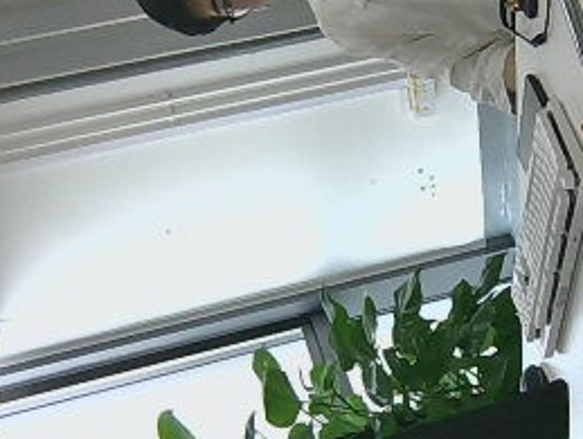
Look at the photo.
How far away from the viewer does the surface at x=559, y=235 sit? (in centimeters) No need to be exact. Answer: 128 centimeters
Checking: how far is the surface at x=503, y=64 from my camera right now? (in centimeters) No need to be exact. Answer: 170 centimeters
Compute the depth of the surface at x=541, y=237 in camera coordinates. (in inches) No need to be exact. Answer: 53 inches
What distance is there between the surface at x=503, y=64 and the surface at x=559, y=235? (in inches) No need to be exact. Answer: 20 inches
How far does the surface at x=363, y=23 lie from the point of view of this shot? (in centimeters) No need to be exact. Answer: 170 centimeters
